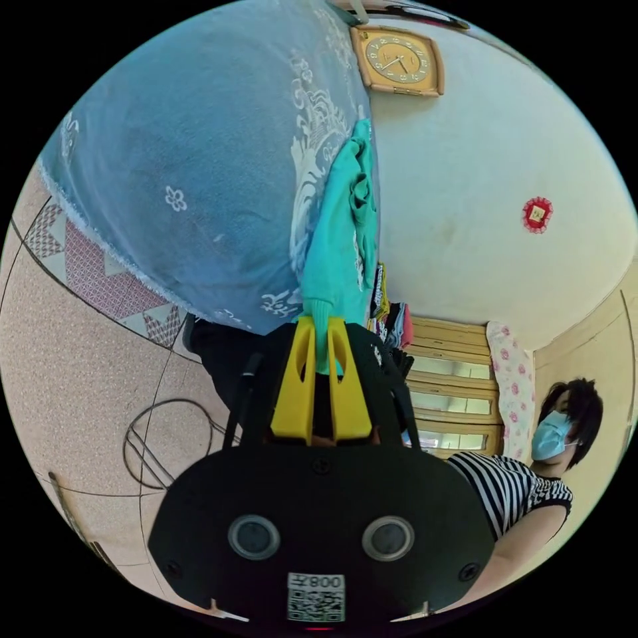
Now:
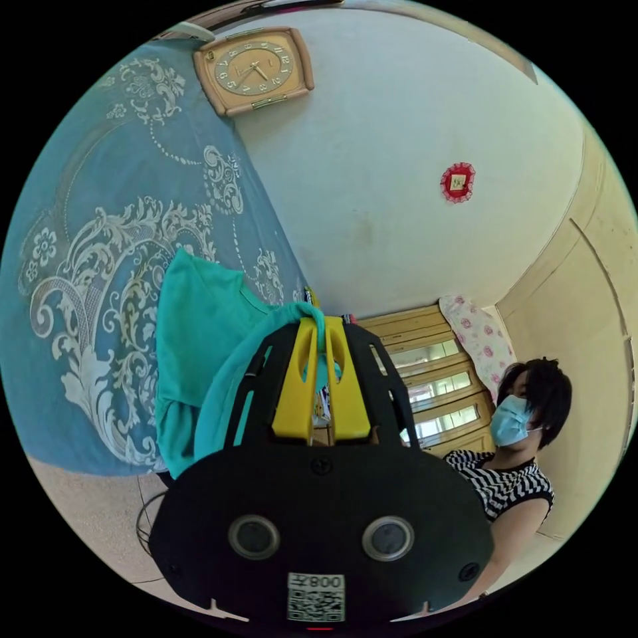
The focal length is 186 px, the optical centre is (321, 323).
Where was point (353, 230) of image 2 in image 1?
[439, 225]
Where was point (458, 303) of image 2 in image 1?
[503, 333]
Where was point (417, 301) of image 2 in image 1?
[467, 316]
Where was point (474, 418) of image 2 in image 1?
[479, 448]
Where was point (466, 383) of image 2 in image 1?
[486, 411]
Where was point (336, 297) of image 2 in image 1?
[398, 284]
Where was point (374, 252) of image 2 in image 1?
[448, 253]
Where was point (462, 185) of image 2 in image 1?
[540, 218]
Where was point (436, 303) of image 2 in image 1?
[484, 325]
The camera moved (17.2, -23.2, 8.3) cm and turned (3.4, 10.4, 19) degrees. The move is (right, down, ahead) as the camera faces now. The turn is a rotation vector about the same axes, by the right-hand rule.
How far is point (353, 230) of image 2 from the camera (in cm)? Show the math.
Same point in image 1: (439, 225)
Lens distortion: too large to triangulate
Estimated depth ≈ 127.4 cm
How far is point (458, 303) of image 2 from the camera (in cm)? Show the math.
Same point in image 1: (503, 333)
Lens distortion: too large to triangulate
Estimated depth ≈ 224.9 cm
